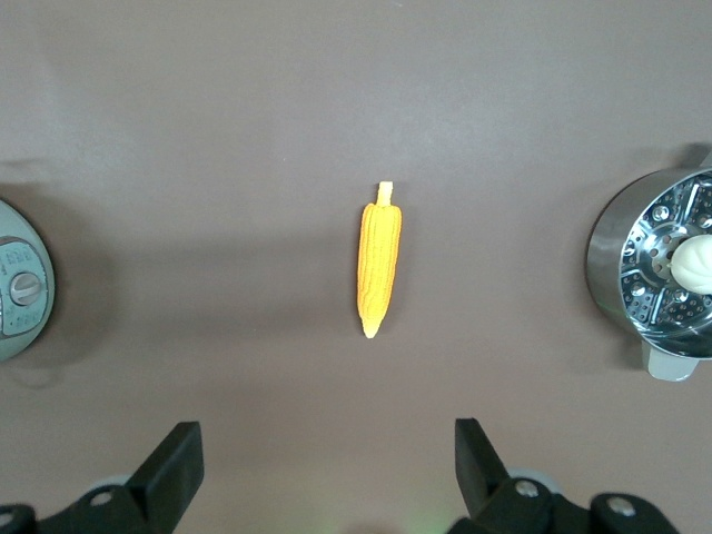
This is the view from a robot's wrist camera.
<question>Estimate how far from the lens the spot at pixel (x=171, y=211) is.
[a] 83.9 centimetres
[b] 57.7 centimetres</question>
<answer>b</answer>
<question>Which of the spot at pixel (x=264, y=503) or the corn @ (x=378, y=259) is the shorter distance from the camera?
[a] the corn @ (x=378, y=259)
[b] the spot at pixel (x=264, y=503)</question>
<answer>a</answer>
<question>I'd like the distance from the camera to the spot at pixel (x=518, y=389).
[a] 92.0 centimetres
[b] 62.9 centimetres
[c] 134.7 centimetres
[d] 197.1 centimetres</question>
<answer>b</answer>
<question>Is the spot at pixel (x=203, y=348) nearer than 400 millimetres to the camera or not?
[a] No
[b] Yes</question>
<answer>a</answer>
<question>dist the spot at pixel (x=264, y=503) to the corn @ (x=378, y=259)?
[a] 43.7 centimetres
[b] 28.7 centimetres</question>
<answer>a</answer>
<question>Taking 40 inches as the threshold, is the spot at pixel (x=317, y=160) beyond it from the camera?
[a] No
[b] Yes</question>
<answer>a</answer>
